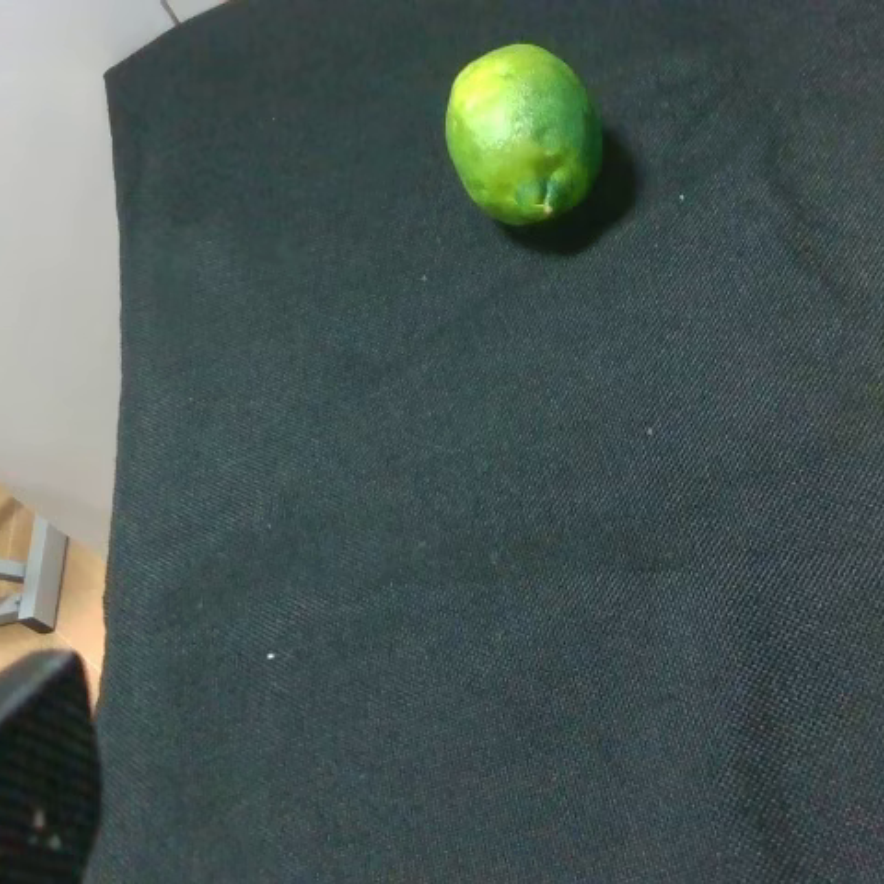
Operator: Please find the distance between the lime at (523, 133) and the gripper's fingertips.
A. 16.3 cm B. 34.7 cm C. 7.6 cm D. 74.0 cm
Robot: B
